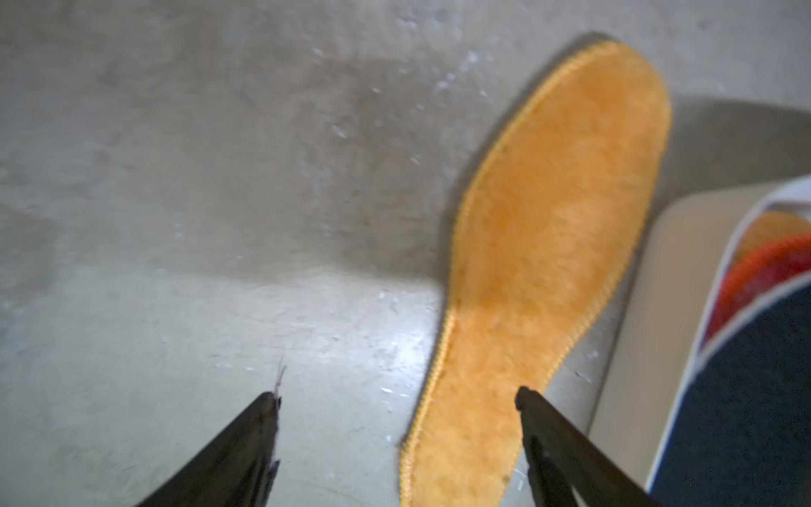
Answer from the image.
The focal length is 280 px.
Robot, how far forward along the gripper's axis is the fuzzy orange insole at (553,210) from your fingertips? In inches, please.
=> ~2.2 inches
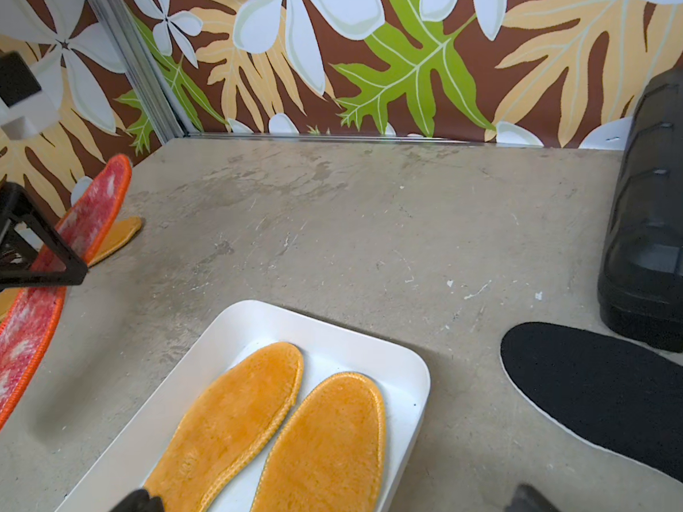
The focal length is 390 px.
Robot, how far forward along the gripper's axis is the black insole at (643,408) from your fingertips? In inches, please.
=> ~4.8 inches
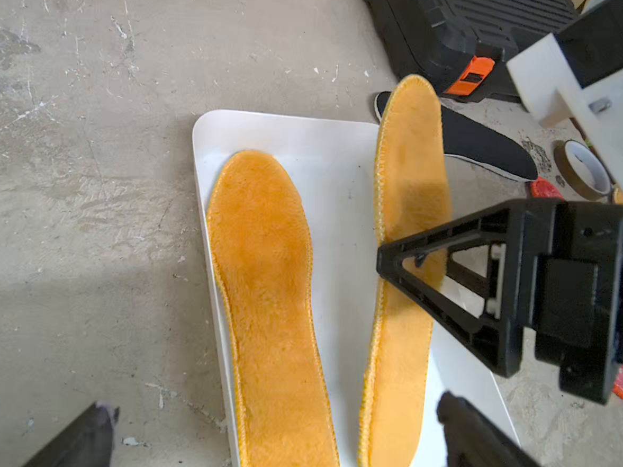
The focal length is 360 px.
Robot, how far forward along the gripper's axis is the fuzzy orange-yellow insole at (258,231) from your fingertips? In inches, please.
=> ~6.4 inches
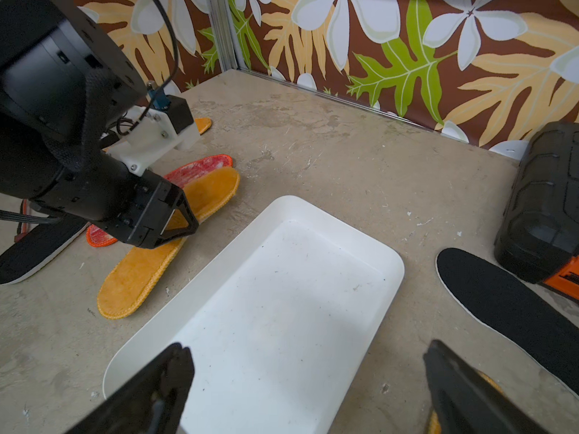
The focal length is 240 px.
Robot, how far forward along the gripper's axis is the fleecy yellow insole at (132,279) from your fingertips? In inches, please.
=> ~6.4 inches
